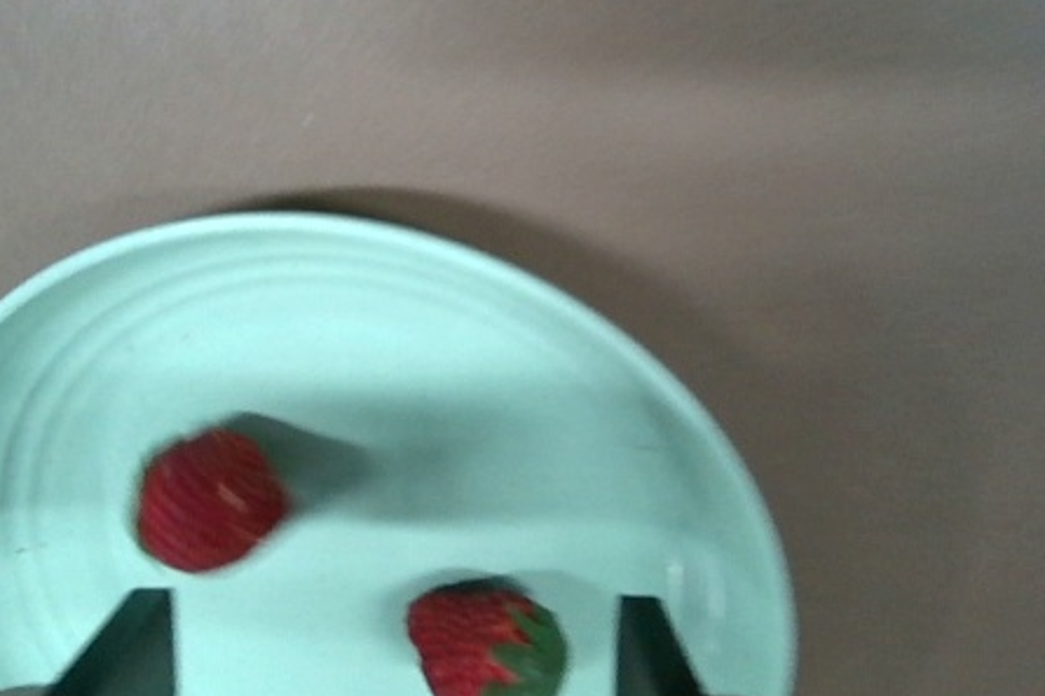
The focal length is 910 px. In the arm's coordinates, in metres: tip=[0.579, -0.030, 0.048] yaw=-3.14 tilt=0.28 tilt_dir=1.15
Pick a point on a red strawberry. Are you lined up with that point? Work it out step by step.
Red strawberry: pixel (488, 645)
Going straight down, the gripper lands at: (429, 528)
Error right in the picture ≈ 0.015 m
Error up in the picture ≈ -0.014 m
Picture right, in the arm's axes = (cos(yaw), sin(yaw)) = (cos(-3.14), sin(-3.14)) = (-1.000, -0.002)
Picture up, in the arm's axes = (-sin(yaw), cos(yaw)) = (0.002, -1.000)
Move = error right * picture right + error up * picture up = 0.015 * (-1.000, -0.002) + (-0.014) * (0.002, -1.000) = (-0.015, 0.014) m
Target = tip + move = (0.579, -0.030) + (-0.015, 0.014) = (0.564, -0.016) m
Distance to move = sqrt((-0.015)^2 + 0.014^2) = 0.021 m
Lined up (within 0.02 m)? 0.021 >= 0.02, so no
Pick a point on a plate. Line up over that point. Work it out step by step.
Plate: pixel (535, 453)
Going straight down, the gripper lands at: (429, 528)
Error right in the picture ≈ 0.023 m
Error up in the picture ≈ 0.021 m
Picture right, in the arm's axes = (cos(yaw), sin(yaw)) = (cos(-3.14), sin(-3.14)) = (-1.000, -0.002)
Picture up, in the arm's axes = (-sin(yaw), cos(yaw)) = (0.002, -1.000)
Move = error right * picture right + error up * picture up = 0.023 * (-1.000, -0.002) + 0.021 * (0.002, -1.000) = (-0.023, -0.021) m
Target = tip + move = (0.579, -0.030) + (-0.023, -0.021) = (0.556, -0.051) m
Distance to move = sqrt((-0.023)^2 + (-0.021)^2) = 0.031 m
Lined up already (within 0.02 m)? 0.031 >= 0.02, so no
